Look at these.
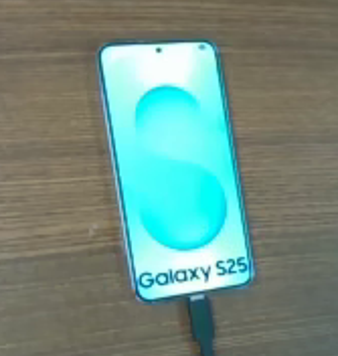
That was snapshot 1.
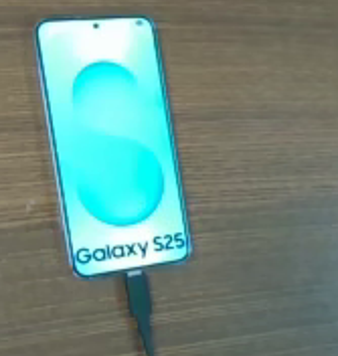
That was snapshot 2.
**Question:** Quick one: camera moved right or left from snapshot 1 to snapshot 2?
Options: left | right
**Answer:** right

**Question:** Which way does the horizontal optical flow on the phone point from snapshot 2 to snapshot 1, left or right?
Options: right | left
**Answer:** right

